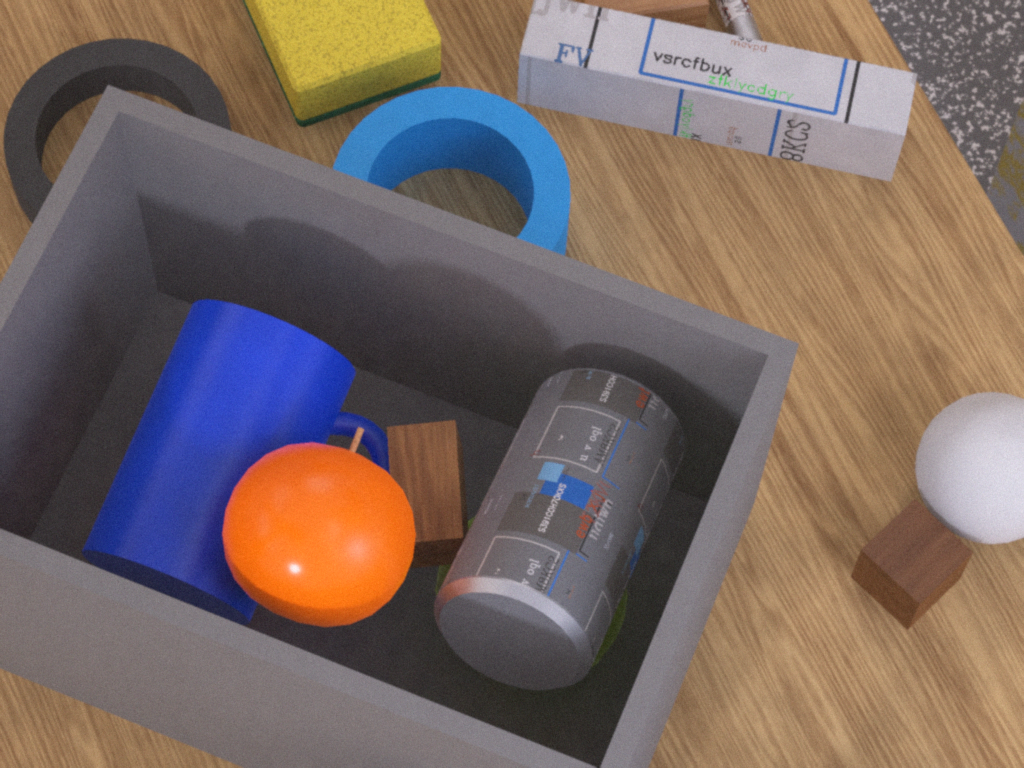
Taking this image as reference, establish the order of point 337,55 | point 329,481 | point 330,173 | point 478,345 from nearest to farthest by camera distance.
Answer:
point 329,481, point 330,173, point 478,345, point 337,55

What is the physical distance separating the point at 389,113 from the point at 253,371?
0.207m

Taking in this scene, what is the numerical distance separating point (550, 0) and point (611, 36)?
34 millimetres

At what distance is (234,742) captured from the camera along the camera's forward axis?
45.40 inches

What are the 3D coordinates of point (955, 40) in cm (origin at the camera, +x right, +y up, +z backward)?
(37.6, 29.1, -234.1)

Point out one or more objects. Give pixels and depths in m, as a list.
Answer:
- block [431,487]: 1.103 m
- can [560,530]: 1.066 m

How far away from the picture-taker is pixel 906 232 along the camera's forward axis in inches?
51.10

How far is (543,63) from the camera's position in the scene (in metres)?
1.283

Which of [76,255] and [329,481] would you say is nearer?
[329,481]

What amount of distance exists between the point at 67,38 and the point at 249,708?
1.290ft

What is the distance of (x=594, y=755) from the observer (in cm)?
118.8

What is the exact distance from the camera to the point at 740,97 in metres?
1.273

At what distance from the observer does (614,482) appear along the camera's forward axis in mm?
1088

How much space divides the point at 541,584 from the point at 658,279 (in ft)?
0.895

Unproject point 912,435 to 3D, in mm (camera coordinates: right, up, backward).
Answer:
(182, -23, -1256)

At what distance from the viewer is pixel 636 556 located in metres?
1.096

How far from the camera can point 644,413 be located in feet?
3.645

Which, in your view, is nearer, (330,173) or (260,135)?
(330,173)
